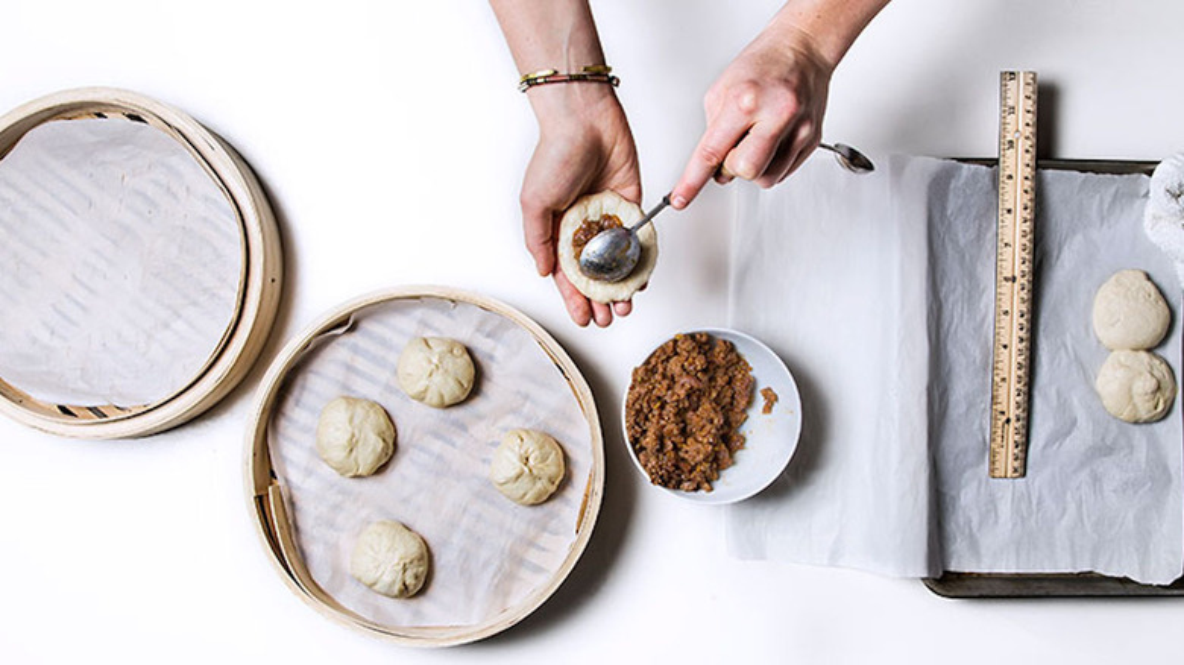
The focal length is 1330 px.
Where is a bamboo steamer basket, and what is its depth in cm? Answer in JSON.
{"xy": [277, 501], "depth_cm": 101.7}
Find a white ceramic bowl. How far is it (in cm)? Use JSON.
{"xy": [755, 430], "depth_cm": 102.4}
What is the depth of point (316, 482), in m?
1.03
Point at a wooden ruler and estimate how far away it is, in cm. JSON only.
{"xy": [1014, 272], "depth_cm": 102.8}
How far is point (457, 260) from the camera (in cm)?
105.3
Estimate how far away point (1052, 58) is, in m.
1.08
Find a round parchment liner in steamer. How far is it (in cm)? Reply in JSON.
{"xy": [427, 466], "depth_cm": 103.2}
